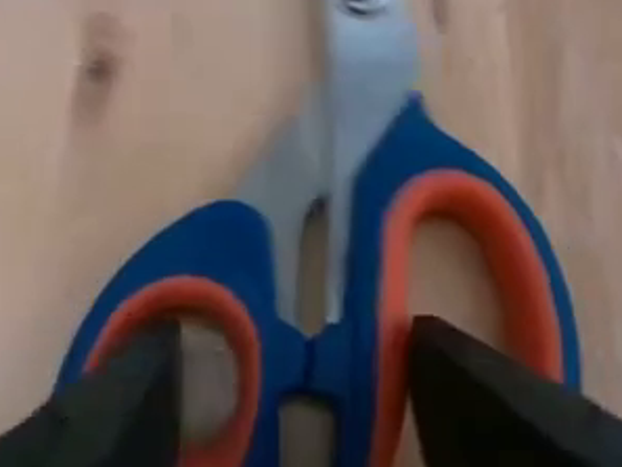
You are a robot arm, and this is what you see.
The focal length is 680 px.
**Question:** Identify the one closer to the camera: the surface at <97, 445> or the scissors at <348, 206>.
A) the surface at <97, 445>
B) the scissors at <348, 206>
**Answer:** A

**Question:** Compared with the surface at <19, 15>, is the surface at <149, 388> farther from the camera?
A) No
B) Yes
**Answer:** A

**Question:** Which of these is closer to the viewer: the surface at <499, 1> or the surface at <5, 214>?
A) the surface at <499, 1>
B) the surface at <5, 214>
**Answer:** B

